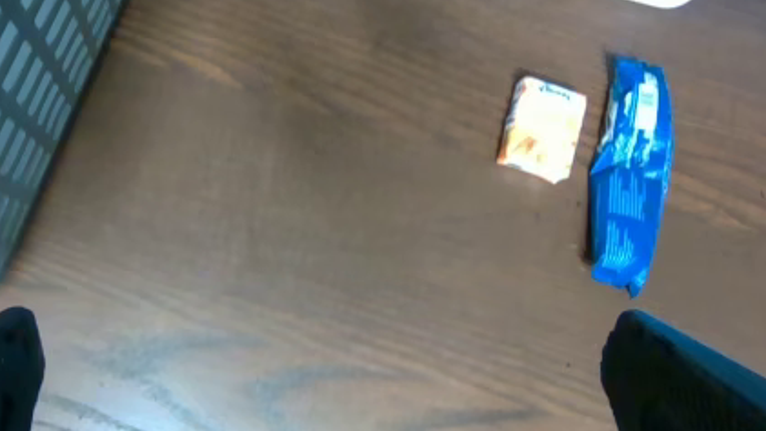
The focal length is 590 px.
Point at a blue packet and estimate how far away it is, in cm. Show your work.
Location: (635, 148)
Edge pixels: (606, 282), (654, 65)
Apparent size = sqrt((654 - 606)^2 + (282 - 65)^2) = 222 px
True size: about 18.5 cm
Distance from the camera = focal length * true size / apparent size = 590 * 18.5 / 222 = 49.2 cm
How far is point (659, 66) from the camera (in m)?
0.50
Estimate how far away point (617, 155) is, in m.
0.47
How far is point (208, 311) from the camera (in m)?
0.43
